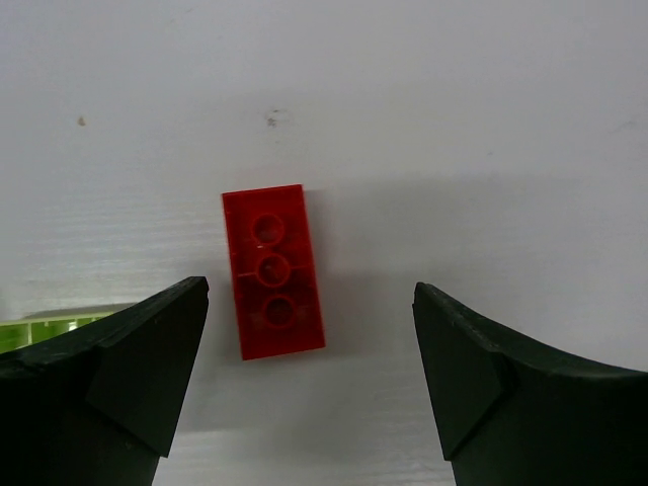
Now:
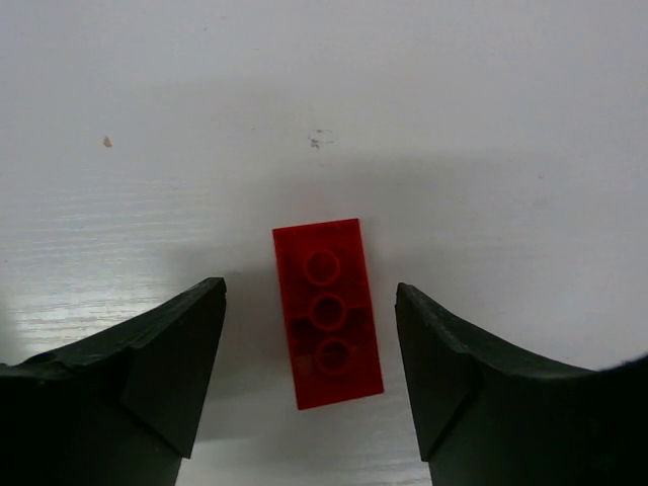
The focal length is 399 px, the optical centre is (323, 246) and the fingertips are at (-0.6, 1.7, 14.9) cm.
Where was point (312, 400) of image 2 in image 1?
[257, 352]
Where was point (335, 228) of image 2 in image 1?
[280, 193]
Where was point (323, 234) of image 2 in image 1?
[268, 199]
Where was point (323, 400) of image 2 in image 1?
[268, 352]
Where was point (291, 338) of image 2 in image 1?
[237, 294]
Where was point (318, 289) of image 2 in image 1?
[264, 250]
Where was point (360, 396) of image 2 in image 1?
[303, 349]
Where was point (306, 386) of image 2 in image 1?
[251, 339]
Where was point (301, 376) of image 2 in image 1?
[247, 329]
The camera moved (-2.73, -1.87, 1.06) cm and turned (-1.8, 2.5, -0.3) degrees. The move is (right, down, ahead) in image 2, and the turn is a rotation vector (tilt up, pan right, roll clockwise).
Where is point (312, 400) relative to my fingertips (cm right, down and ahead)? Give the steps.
Same point in image 1: (257, 352)
Lens distortion: small
Without the rotation = (257, 352) rotated by (1.8, -2.5, 0.3) degrees = (239, 339)
Parallax in x = 239 - 312 = -73 px
Pixels from centre = 239 - 323 = -84 px
Depth = (focal length * move right - pixels from centre * move ahead) / parallax = (399 * (-2.73) - (-84) * 1.06) / (-73) = (-1089.27 - (-89.04)) / (-73) = -1000.23 / (-73) = 13.7 cm
Right of the camera = (x - centre x) * depth / focal length = (312 - 323) * 13.7 / 399 = -0.4 cm
Down from the camera = (y - centre y) * depth / focal length = (400 - 246) * 13.7 / 399 = 5.3 cm
From the fingertips = (right, down, depth) - fingertips = (-0.4, 5.3, 13.7) - (-0.6, 1.7, 14.9) = (0.2, 3.6, -1.2) cm
If I closed now, would that point be between the fingertips? maybe
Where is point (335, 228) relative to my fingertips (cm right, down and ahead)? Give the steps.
Same point in image 1: (280, 193)
Lens distortion: small
Without the rotation = (280, 193) rotated by (1.8, -2.5, 0.3) degrees = (262, 180)
Parallax in x = 262 - 335 = -73 px
Pixels from centre = 262 - 323 = -61 px
Depth = (focal length * move right - pixels from centre * move ahead) / parallax = (399 * (-2.73) - (-61) * 1.06) / (-73) = (-1089.27 - (-64.66)) / (-73) = -1024.61 / (-73) = 14.0 cm
Right of the camera = (x - centre x) * depth / focal length = (335 - 323) * 14.0 / 399 = 0.4 cm
Down from the camera = (y - centre y) * depth / focal length = (228 - 246) * 14.0 / 399 = -0.6 cm
From the fingertips = (right, down, depth) - fingertips = (0.4, -0.6, 14.0) - (-0.6, 1.7, 14.9) = (1.0, -2.3, -0.9) cm
If I closed now, would that point be between the fingertips? no
